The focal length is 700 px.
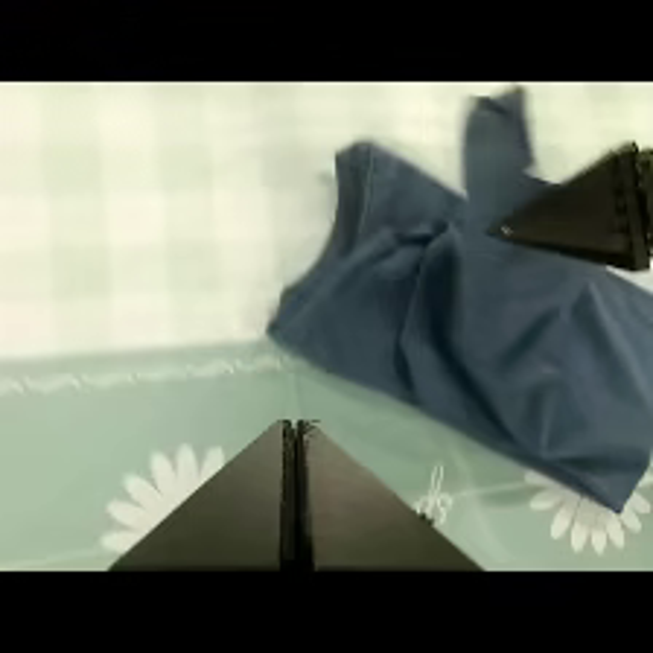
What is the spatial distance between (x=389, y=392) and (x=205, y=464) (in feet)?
0.470

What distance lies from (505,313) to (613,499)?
0.167 meters

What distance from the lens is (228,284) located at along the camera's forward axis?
0.496m

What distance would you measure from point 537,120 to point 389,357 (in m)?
0.253

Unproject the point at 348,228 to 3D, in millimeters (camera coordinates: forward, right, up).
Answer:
(528, 33, 82)

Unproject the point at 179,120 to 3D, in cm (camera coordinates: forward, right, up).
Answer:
(50.9, -9.1, 15.8)

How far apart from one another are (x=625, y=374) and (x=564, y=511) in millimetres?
128

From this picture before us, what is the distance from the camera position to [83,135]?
48.8cm

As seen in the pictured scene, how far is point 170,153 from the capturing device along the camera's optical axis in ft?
1.653

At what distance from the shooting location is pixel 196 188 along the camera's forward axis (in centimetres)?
50.4

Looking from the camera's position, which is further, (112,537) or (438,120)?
(438,120)

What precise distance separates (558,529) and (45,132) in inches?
18.48

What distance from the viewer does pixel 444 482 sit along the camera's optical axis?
509 millimetres

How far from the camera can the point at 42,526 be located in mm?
430

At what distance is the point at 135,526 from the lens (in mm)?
443

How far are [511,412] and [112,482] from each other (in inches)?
11.62

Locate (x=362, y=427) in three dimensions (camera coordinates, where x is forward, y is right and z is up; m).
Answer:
(0.501, 0.042, -0.064)

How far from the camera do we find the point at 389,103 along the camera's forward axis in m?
0.559

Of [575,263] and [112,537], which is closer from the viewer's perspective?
[112,537]

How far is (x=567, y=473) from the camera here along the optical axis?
0.536 meters
